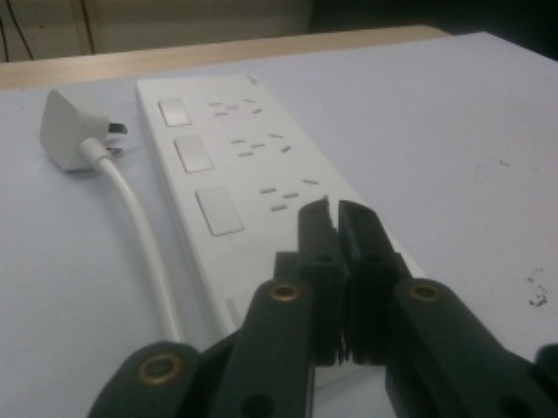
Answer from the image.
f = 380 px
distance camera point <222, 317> Roughly 4.9 inches from the viewpoint.
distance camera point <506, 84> Roughly 15.7 inches from the viewpoint.
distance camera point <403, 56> Roughly 16.6 inches from the viewpoint.
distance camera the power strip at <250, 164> Roughly 7.8 inches from the viewpoint.
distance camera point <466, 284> Roughly 7.3 inches from the viewpoint.
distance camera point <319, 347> Roughly 3.2 inches from the viewpoint.
